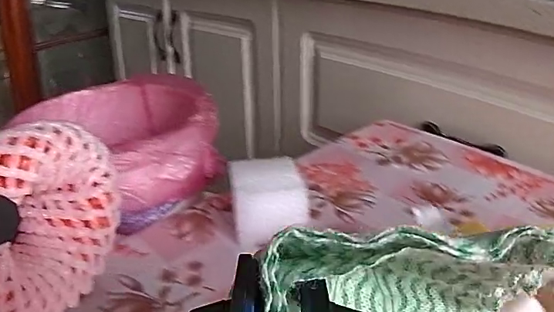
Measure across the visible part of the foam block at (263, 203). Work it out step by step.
Actual size ~ 6.4 cm
Edge pixels: (233, 207), (308, 198)
Apparent size = sqrt((308 - 233)**2 + (207 - 198)**2) = 76 px
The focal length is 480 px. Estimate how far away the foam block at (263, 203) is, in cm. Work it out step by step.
Depth = focal length * actual size / apparent size = 480 * 6.4 / 76 = 40.4 cm
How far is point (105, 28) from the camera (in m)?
1.556
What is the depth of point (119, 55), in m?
1.362
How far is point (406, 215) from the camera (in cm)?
45.1
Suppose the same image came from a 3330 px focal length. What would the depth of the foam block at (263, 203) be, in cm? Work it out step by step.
Depth = focal length * actual size / apparent size = 3330 * 6.4 / 76 = 280.4 cm
